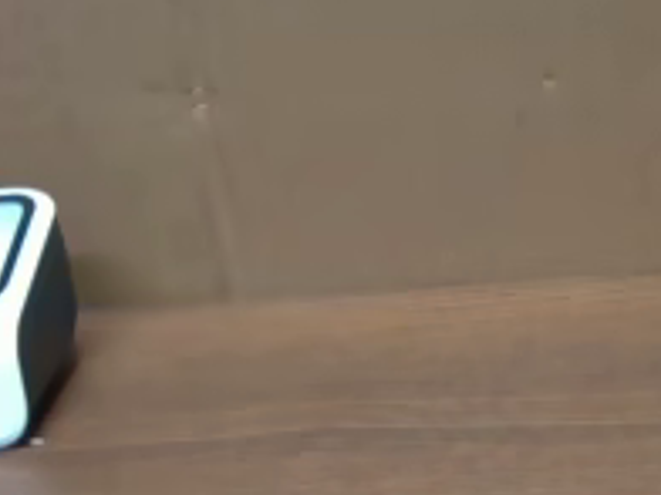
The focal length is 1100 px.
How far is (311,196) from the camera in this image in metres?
0.635

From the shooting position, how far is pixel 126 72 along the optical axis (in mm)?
624

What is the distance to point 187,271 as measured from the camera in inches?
26.21

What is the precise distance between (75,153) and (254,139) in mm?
102

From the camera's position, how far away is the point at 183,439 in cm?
51.4

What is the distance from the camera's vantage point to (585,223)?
616 millimetres

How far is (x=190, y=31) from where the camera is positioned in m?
0.610

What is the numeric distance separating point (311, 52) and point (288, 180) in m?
0.075

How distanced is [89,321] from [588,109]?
0.309 meters

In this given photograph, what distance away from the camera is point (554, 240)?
0.622 m

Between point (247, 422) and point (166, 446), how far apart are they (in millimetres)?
38

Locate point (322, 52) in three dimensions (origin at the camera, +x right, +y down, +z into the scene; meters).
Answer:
(-0.002, -0.104, 0.602)

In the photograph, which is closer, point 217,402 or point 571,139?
point 217,402

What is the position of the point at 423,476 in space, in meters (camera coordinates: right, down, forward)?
(0.040, 0.096, 0.455)

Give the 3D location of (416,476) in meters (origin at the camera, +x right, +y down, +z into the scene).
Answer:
(0.037, 0.096, 0.456)

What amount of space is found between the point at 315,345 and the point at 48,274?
0.136 meters

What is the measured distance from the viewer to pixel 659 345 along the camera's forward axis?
0.533 m

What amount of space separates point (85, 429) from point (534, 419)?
0.211m

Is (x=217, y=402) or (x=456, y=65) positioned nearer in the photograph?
(x=217, y=402)

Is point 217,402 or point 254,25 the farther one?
point 254,25

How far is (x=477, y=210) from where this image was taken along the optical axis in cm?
62.3
